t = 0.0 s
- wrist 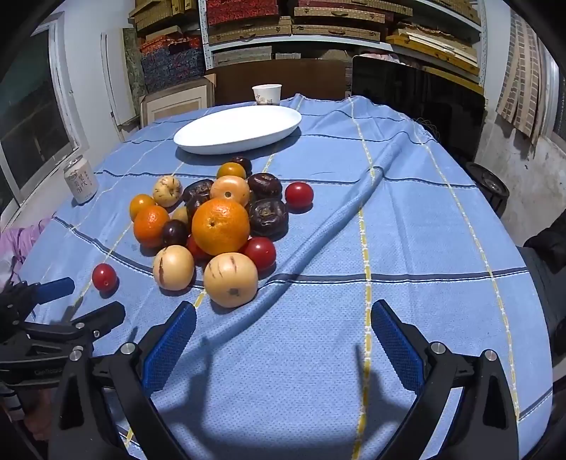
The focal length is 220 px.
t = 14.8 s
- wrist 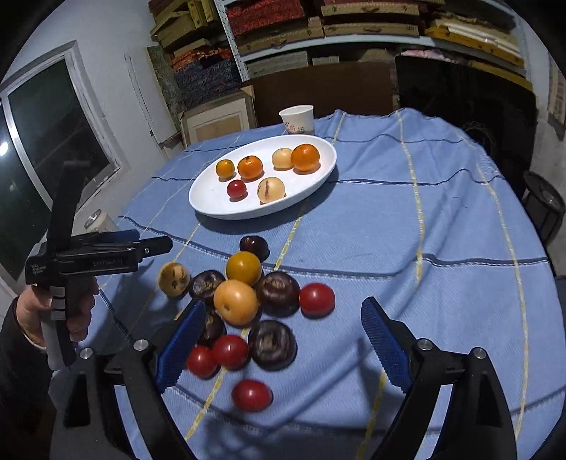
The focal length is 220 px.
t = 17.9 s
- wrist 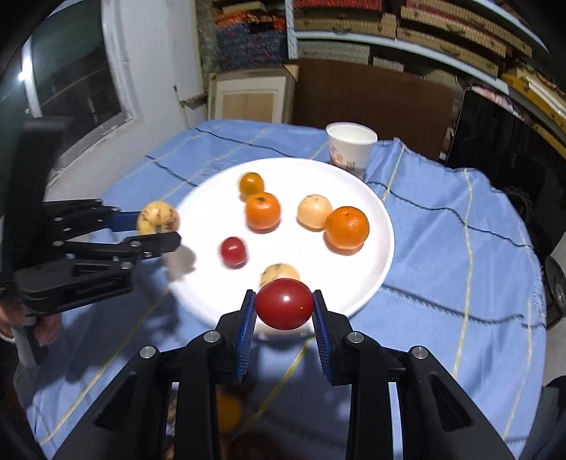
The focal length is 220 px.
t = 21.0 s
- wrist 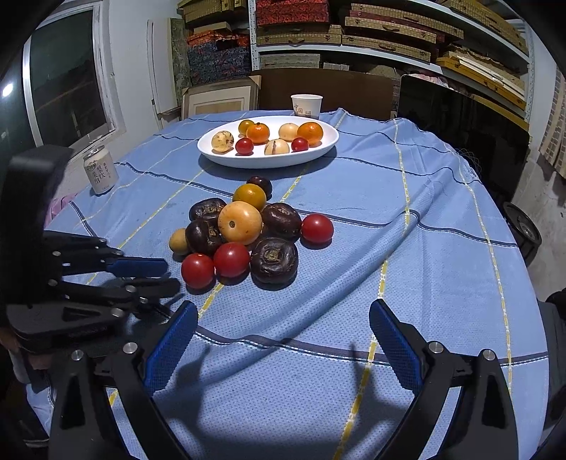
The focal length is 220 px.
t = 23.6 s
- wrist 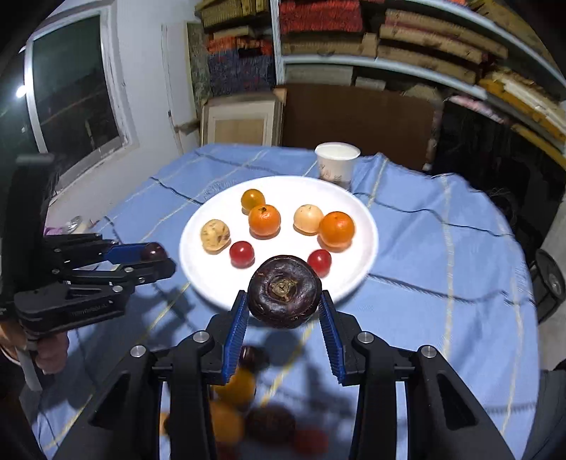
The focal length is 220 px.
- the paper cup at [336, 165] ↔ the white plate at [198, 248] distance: 0.243 m.
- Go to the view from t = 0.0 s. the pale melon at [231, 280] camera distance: 0.143 m.
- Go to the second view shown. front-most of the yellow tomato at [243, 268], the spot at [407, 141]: The yellow tomato at [243, 268].
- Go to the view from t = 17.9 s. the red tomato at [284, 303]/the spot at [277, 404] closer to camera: The red tomato at [284, 303].
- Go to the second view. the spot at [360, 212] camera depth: 0.266 m.
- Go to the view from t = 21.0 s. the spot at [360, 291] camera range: 0.175 m.
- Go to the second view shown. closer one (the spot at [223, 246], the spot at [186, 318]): The spot at [186, 318].
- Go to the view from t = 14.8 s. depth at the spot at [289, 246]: 0.256 m.
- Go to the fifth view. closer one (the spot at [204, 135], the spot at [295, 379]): The spot at [295, 379].
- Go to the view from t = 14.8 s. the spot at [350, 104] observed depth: 1.025 m.
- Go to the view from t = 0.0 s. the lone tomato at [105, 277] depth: 0.162 m.
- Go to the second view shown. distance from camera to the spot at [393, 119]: 0.426 m.
